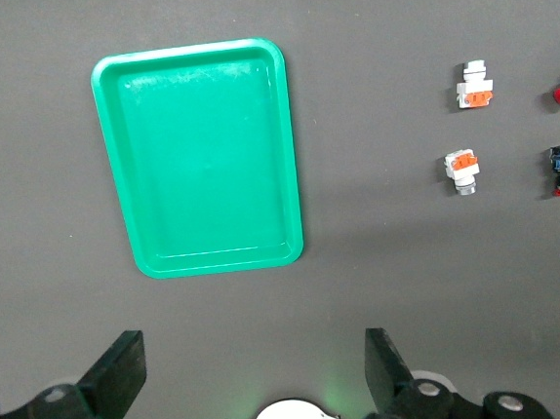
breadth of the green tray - 0.266m
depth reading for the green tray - 0.550m
